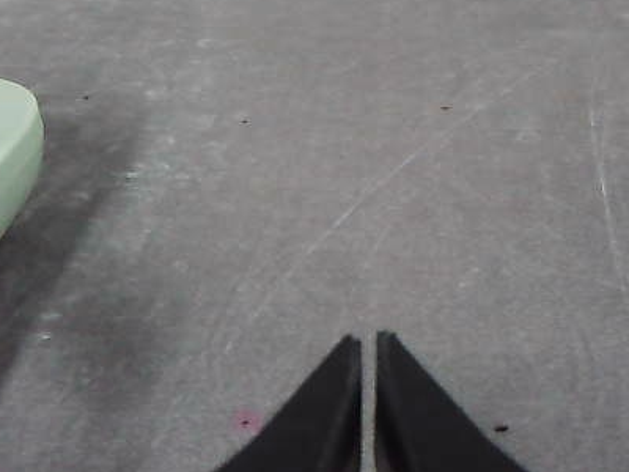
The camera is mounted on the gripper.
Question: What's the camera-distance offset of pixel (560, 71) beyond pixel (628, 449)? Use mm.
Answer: 242

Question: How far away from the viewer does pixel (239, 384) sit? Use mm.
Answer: 268

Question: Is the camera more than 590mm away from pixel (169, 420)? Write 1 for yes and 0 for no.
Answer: 0

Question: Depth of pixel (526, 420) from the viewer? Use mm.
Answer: 255

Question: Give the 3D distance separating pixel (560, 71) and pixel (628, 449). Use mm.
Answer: 315

